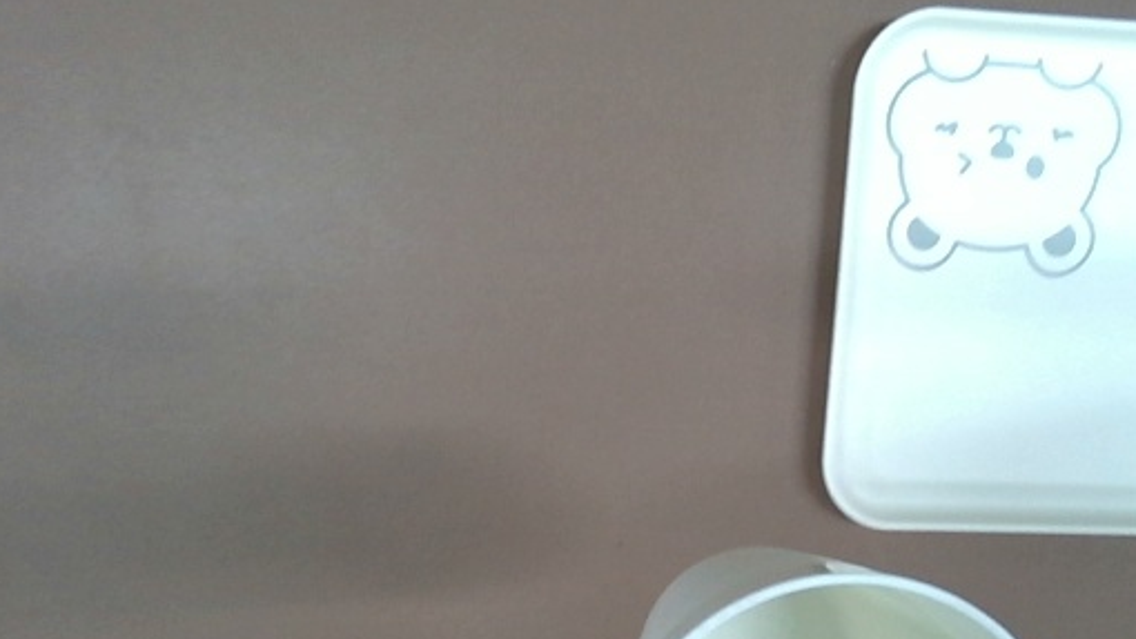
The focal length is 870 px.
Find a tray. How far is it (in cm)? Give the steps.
Pixel: (1108, 308)
Opposite edges: (1100, 531), (1111, 21)
Size in pixels = √((1111 − 1100)² + (531 − 21)²) = 510 px
True size ≈ 22.6 cm
Depth = focal length × true size / size in pixels = 870 × 22.6 / 510 = 38.6 cm
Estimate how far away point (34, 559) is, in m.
0.391
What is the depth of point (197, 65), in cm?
34.7
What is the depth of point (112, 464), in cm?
38.3
